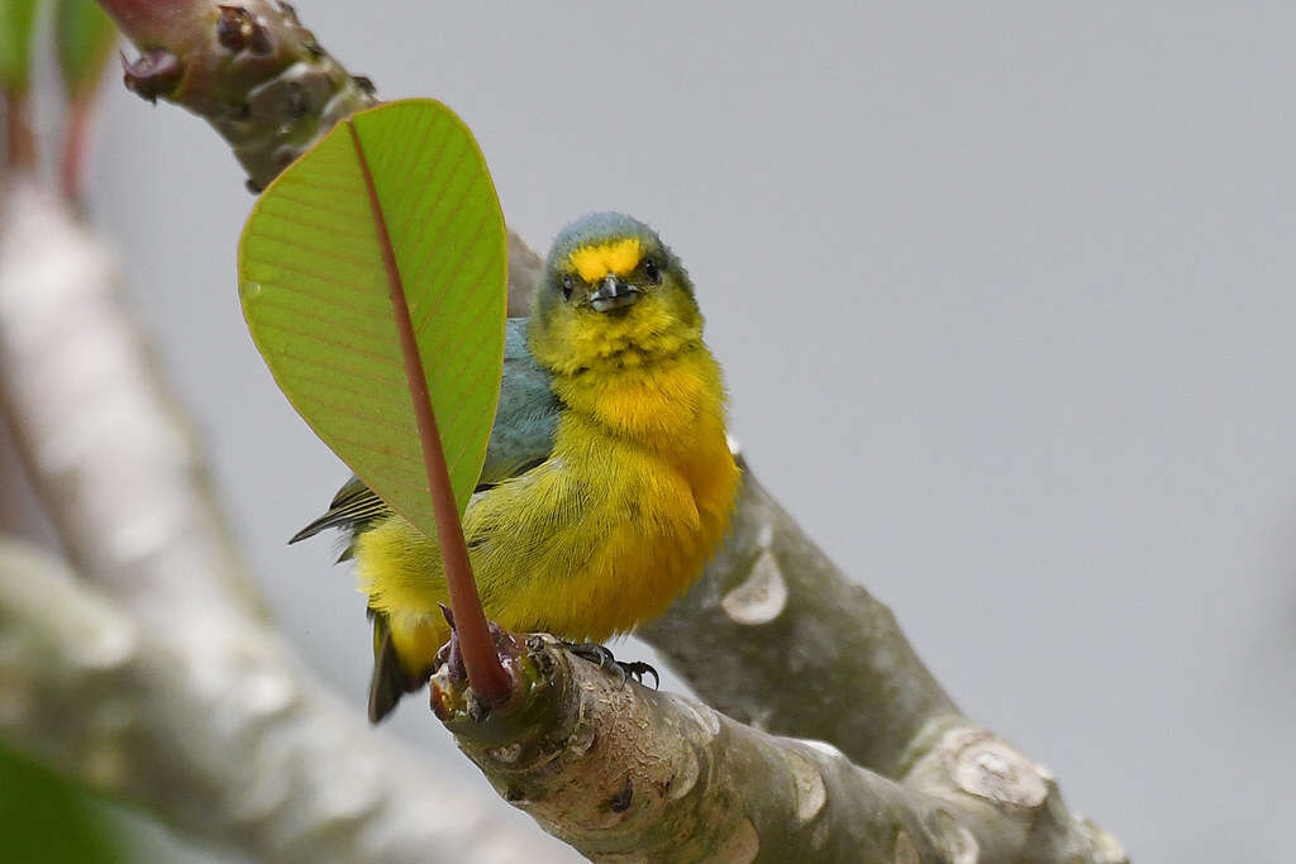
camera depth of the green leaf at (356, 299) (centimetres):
34.7
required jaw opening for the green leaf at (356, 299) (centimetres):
3.9
